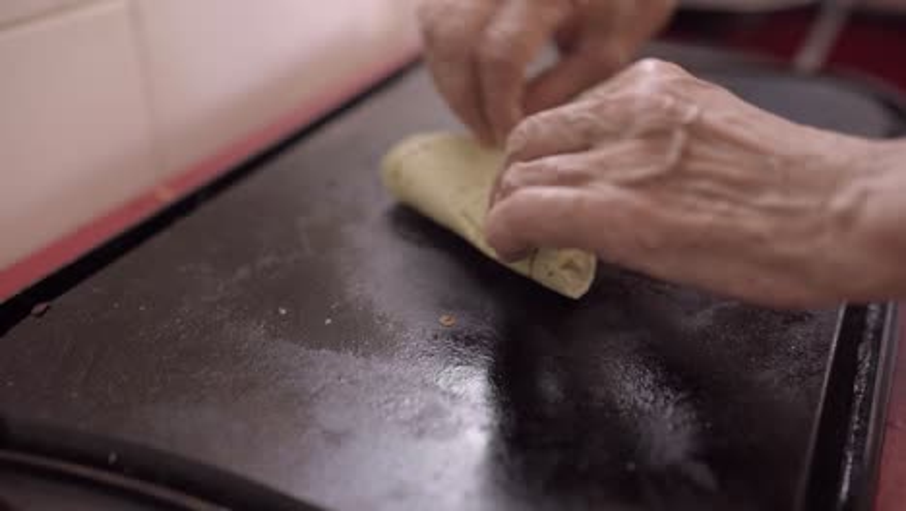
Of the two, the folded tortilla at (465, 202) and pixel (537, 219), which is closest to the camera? Pixel (537, 219) is the nearer one.
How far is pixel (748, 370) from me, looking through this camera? Somewhere near 56.5cm.
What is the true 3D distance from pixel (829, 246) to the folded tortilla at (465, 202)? Somewhere around 19.3cm.
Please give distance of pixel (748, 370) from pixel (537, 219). approx 10.8cm
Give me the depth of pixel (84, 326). That's 58.8cm.
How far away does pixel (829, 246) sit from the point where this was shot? Its depth is about 50.4cm.
